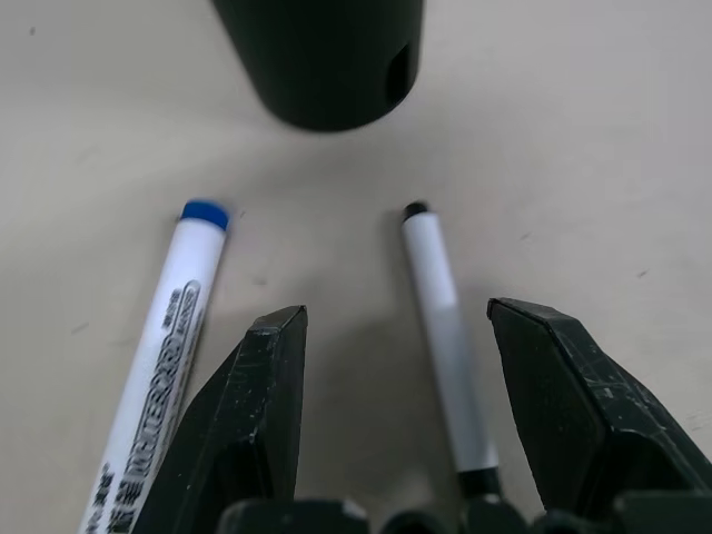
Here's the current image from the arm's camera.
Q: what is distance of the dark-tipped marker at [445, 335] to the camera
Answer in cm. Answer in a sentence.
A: The distance between the lens and the dark-tipped marker at [445, 335] is 12cm.
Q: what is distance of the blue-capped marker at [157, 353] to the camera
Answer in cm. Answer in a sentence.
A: The distance between the lens and the blue-capped marker at [157, 353] is 12cm.
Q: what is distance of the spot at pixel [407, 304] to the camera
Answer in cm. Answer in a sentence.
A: The distance between the lens and the spot at pixel [407, 304] is 13cm.
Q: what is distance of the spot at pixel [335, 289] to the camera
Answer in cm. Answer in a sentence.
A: The distance between the lens and the spot at pixel [335, 289] is 13cm.
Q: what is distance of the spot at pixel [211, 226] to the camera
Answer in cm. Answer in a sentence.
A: The distance between the lens and the spot at pixel [211, 226] is 13cm.
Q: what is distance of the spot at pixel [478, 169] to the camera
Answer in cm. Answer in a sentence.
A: The distance between the lens and the spot at pixel [478, 169] is 14cm.
